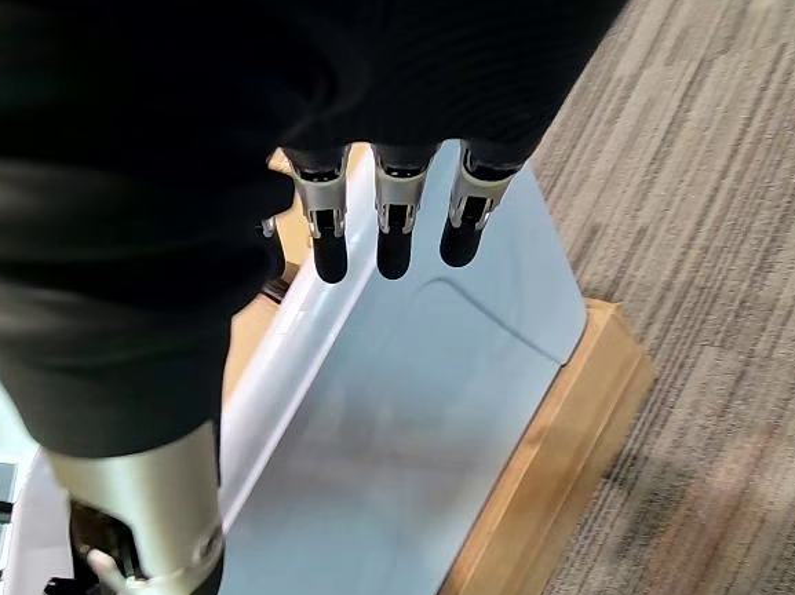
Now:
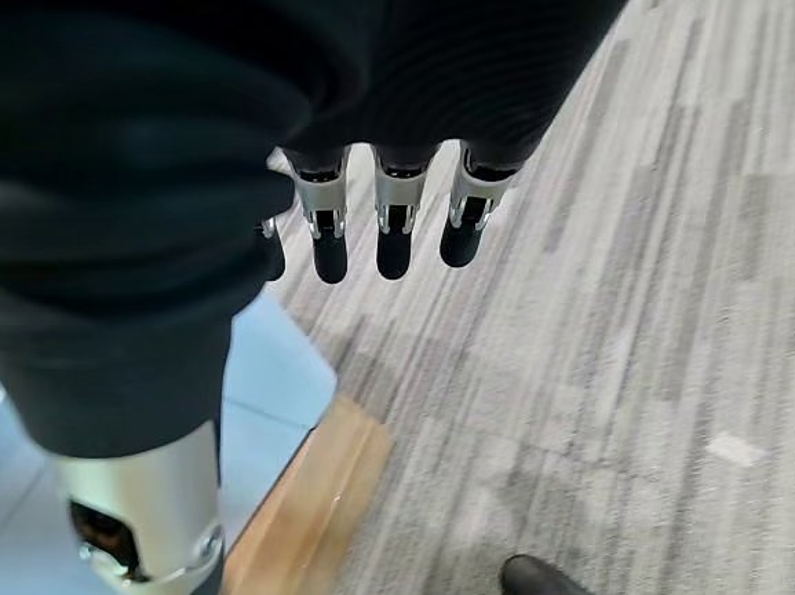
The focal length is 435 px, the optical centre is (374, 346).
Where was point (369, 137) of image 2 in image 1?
on the gripper
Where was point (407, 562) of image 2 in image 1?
[682, 519]
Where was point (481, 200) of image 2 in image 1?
on the gripper
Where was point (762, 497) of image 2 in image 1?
out of view
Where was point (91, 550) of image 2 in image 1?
on the gripper
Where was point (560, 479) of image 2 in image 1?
out of view
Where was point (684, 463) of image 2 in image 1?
out of view
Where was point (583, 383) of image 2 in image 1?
out of view
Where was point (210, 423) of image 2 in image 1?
on the gripper
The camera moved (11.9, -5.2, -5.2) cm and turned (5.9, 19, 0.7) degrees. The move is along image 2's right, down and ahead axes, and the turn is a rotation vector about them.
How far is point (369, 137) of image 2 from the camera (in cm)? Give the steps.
Match in image 1: it moves with the camera, so can't triangulate
Estimated depth ~ 8.1 cm
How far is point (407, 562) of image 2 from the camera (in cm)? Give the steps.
Match in image 1: (682, 519)
Lens distortion: small
With the camera's turn undone = (682, 519) rotated by (-5.9, -19, -0.7) degrees = (511, 539)
Disparity in x = 511 - 407 = 104 px
Pixels from centre = 511 - 374 = 137 px
Depth = (focal length * move right - pixels from centre * move ahead) / disparity = (435 * 11.9 - 137 * (-5.2)) / 104 = (5176.5 - (-712.4)) / 104 = 5888.9 / 104 = 56.6 cm
